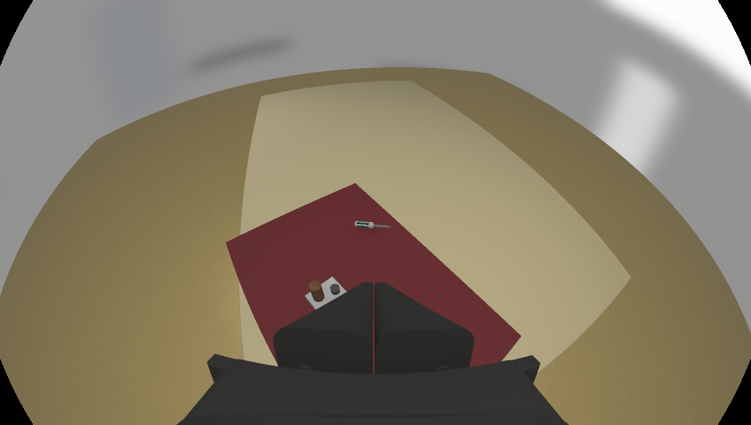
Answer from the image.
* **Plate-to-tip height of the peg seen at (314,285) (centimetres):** 4.1
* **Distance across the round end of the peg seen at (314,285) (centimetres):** 2.0
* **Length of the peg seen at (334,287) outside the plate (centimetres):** 1.1
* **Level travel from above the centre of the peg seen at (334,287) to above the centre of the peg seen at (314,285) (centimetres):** 3.1
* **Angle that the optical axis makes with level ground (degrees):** 44
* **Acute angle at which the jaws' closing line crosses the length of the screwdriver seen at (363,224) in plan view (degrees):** 5
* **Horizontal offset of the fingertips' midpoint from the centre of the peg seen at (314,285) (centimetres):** 14.6
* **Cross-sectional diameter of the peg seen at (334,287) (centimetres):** 1.6
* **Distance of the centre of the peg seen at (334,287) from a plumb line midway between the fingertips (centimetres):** 14.4
